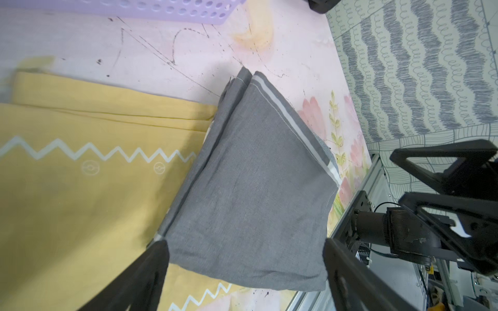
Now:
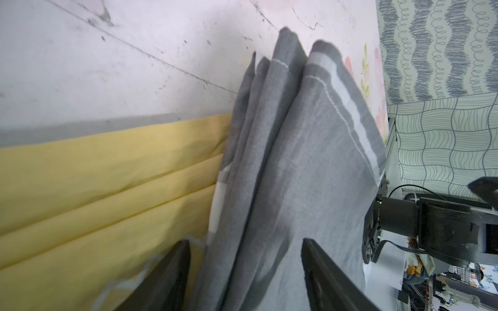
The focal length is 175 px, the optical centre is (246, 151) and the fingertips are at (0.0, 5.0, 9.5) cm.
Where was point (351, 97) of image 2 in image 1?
[275, 96]
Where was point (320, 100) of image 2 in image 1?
[255, 93]
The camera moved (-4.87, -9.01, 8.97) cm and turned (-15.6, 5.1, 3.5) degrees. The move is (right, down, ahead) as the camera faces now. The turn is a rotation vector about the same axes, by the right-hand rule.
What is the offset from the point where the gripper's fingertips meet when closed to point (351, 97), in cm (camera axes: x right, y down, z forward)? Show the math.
Match in image 1: (275, 96)
Lens distortion: small
Without the rotation = (275, 96) rotated by (15.6, -5.1, -3.5) degrees = (257, 37)
Shift in x = 257 - 351 = -94 px
Pixels from centre = 257 - 246 = 11 px
Depth = (focal length * move right - pixels from centre * move ahead) / shift = (175 * (-4.87) - 11 * 8.97) / (-94) = (-852.25 - 98.67) / (-94) = -950.92 / (-94) = 10.1 cm
Right of the camera ~ 6.1 cm
Down from the camera ~ -2.9 cm
From the fingertips = (right, down, depth) - fingertips = (6.1, -2.9, 10.1) - (0.0, 5.0, 9.5) = (6.1, -7.9, 0.6) cm
Would the fingertips close on that exact spot? no
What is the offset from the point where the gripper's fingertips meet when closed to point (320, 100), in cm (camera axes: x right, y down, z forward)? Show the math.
Match in image 1: (255, 93)
Lens distortion: small
Without the rotation = (255, 93) rotated by (15.6, -5.1, -3.5) degrees = (234, 33)
Shift in x = 234 - 320 = -86 px
Pixels from centre = 234 - 246 = -12 px
Depth = (focal length * move right - pixels from centre * move ahead) / shift = (175 * (-4.87) - (-12) * 8.97) / (-86) = (-852.25 - (-107.64)) / (-86) = -744.61 / (-86) = 8.7 cm
Right of the camera = (x - centre x) * depth / focal length = (320 - 246) * 8.7 / 175 = 3.7 cm
Down from the camera = (y - centre y) * depth / focal length = (100 - 151) * 8.7 / 175 = -2.5 cm
From the fingertips = (right, down, depth) - fingertips = (3.7, -2.5, 8.7) - (0.0, 5.0, 9.5) = (3.7, -7.5, -0.8) cm
Would the fingertips close on that exact spot? no
